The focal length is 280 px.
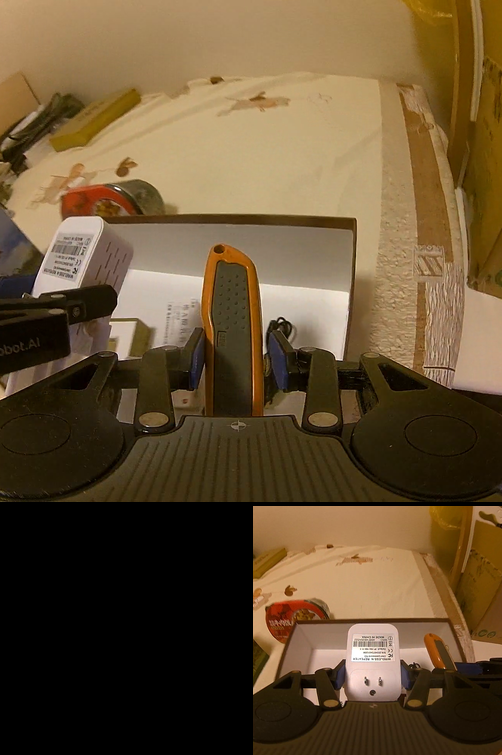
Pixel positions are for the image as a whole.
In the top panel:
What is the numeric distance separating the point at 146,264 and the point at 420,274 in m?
0.360

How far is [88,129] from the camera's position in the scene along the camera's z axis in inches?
34.99

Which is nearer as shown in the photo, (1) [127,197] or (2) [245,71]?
(1) [127,197]

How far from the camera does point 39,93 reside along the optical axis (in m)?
1.214

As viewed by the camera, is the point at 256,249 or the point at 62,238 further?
the point at 256,249

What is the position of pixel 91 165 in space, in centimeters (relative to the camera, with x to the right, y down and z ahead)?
(-47.6, -26.8, 75.3)

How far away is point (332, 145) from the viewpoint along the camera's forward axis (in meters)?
0.506

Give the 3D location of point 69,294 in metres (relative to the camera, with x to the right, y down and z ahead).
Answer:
(-0.090, 0.021, 0.121)

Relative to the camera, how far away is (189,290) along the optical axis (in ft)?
1.208

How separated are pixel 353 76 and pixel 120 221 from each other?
785 mm

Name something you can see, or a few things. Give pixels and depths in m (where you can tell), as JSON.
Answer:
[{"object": "repeater", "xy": [84, 263], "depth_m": 0.148}, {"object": "thin black cord", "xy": [282, 328]}]

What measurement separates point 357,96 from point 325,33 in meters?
0.246

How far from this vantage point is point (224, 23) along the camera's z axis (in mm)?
720

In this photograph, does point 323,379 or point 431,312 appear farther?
point 431,312

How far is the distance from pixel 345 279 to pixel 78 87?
1542 mm

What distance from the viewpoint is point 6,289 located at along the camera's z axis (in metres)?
0.134

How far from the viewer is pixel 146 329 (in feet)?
1.075

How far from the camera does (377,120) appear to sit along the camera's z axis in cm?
53.3
